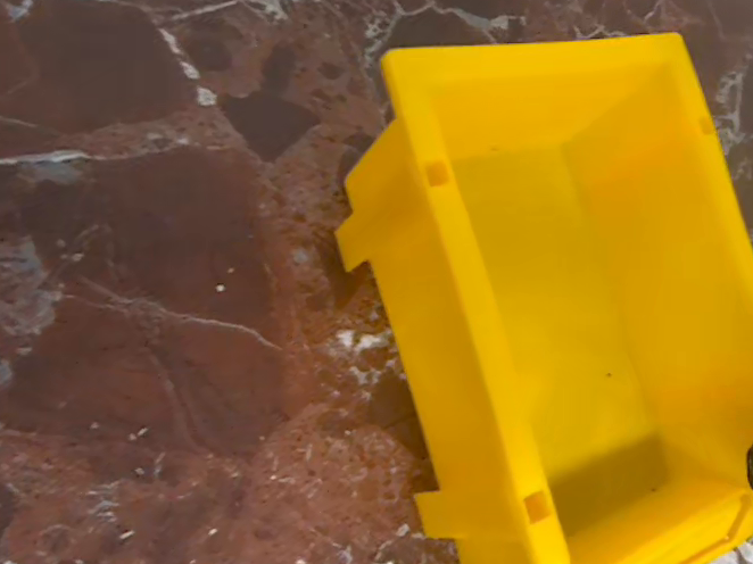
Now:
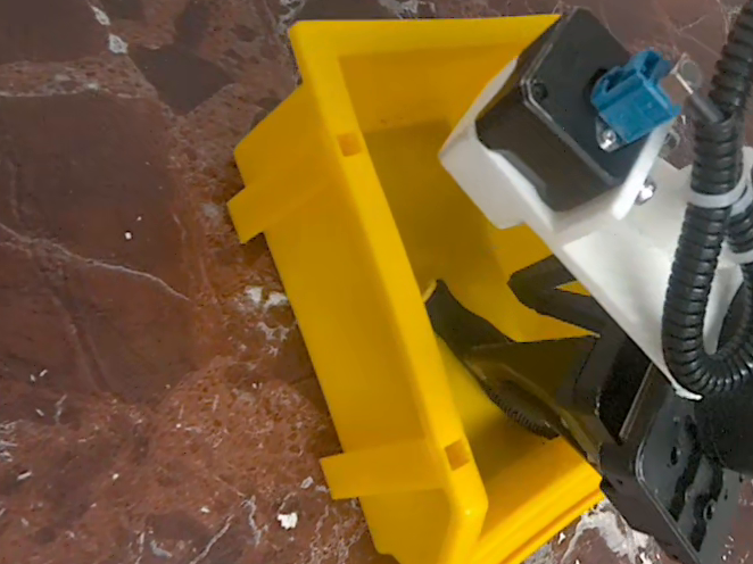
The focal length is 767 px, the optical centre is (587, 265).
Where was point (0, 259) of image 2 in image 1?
[100, 322]
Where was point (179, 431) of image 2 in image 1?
[273, 483]
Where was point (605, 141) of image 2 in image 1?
moved
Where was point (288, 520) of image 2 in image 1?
out of view
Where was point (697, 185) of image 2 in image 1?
moved
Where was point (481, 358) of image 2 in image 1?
moved
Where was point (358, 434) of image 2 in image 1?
[453, 475]
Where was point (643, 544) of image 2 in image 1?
out of view
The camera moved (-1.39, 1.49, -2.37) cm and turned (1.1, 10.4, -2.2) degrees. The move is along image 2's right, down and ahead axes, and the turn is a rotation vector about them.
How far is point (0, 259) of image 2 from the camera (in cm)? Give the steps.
In image 1: (100, 322)
Lens distortion: small
Without the rotation = (100, 322) rotated by (-1.1, -10.4, 2.2) degrees = (-127, 322)
Parallax in x = -127 - 0 = -127 px
Pixels from centre = -127 - 587 = -714 px
Depth = (focal length × move right - pixels from centre × move ahead) / parallax = (767 × (-1.39) - (-714) × (-2.37)) / (-127) = (-1066.13 - 1692.18) / (-127) = -2758.31 / (-127) = 21.7 cm
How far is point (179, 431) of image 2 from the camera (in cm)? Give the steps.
In image 1: (273, 483)
Lens distortion: small, but non-square pixels can throw off triangulation
Depth by eye ≈ 24.1 cm
